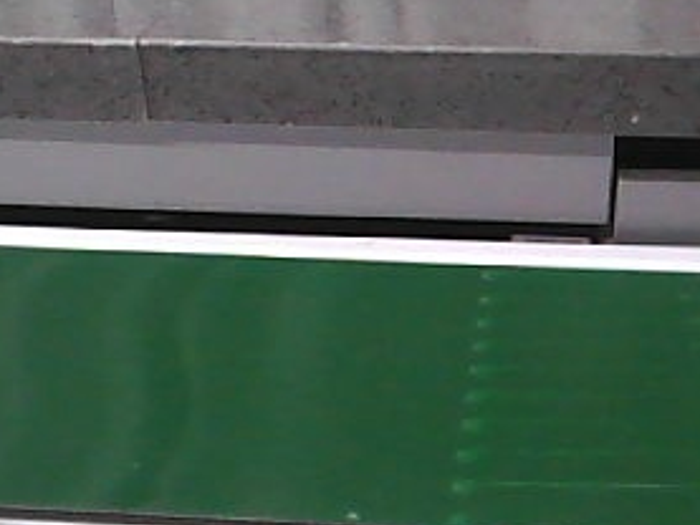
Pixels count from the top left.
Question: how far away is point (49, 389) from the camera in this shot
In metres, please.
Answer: 0.362 m

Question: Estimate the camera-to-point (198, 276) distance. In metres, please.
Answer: 0.426 m

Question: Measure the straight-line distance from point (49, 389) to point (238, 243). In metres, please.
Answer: 0.261 m

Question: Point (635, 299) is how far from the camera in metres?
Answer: 0.393 m

